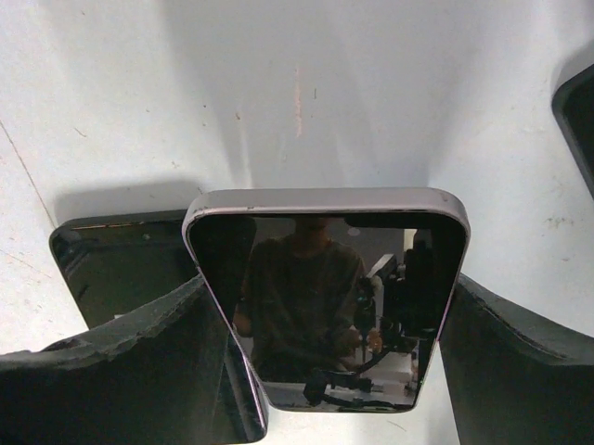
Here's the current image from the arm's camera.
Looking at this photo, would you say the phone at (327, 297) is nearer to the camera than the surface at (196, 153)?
yes
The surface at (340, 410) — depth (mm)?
roughly 167 mm
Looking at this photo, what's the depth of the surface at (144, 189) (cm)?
roughly 17.1 cm
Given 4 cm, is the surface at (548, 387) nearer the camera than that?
no
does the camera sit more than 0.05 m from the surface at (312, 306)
yes
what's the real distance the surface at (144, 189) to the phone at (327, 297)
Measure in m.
roughly 0.097 m
